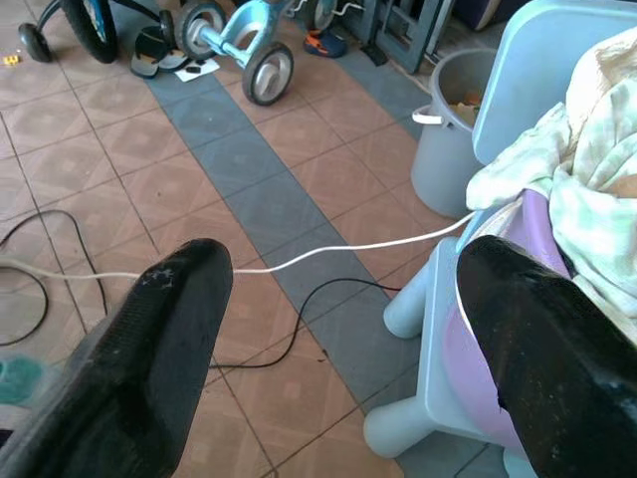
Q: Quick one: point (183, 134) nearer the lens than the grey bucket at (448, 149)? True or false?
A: False
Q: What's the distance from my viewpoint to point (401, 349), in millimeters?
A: Approx. 869 mm
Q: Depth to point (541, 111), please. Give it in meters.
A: Approx. 0.429 m
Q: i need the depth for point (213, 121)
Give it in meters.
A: Approx. 1.137 m
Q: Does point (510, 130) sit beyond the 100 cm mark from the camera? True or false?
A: False
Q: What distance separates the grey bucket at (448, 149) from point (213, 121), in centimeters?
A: Approx. 64.7 cm
